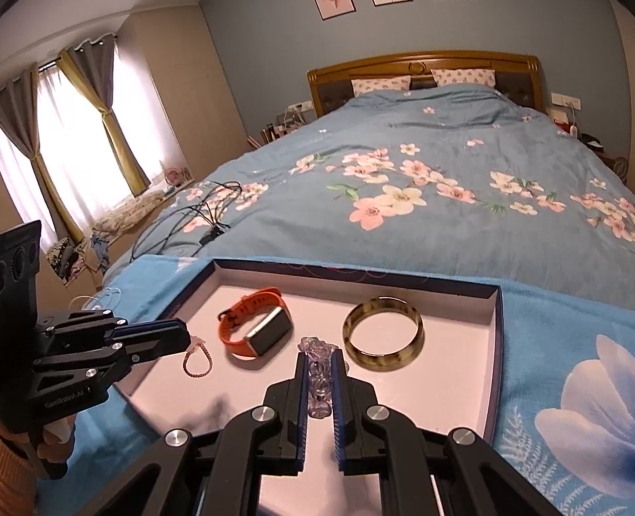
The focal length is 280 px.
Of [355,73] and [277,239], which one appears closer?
[277,239]

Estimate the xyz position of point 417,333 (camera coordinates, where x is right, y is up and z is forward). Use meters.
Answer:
(0.071, -0.052, 0.185)

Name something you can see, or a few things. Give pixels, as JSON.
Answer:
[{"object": "clear bead bracelet", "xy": [318, 375]}, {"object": "watch", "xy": [257, 325]}]

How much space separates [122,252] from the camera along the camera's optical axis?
1.784 metres

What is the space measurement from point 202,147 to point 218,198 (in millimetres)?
1747

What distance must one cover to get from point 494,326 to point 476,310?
0.022 m

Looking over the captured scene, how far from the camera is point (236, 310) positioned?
0.251 meters

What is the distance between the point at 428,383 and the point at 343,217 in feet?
1.158

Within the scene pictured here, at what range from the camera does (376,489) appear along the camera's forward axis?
0.373 feet

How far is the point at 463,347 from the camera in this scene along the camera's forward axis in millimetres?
174

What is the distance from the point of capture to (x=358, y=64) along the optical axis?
5.810 feet

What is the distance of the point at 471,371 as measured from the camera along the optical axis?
15.7cm

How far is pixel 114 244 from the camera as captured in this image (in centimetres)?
172.8

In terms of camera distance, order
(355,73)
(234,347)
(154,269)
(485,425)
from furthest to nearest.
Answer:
1. (355,73)
2. (154,269)
3. (234,347)
4. (485,425)

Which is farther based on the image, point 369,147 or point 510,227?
point 369,147

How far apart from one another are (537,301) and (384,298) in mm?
135

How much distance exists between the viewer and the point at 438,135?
0.898 m

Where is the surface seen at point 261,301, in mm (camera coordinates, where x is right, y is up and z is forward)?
(-54, -41, 262)
